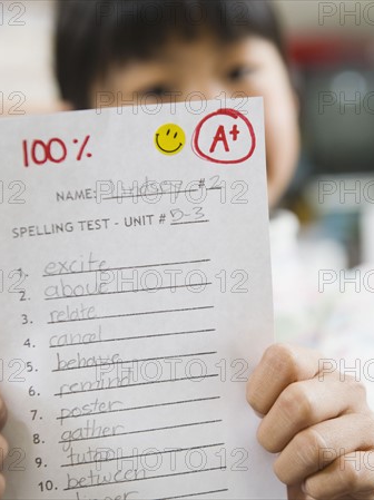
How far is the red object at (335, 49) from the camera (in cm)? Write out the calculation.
Edges: (289, 52), (372, 49)
Real span ≈ 32.8 cm
Span in the image = √((372 - 289)² + (52 - 49)²) = 83 px
Focal length ≈ 660 px
Depth = focal length · real span / span in the image = 660 · 32.8 / 83 = 260.8 cm
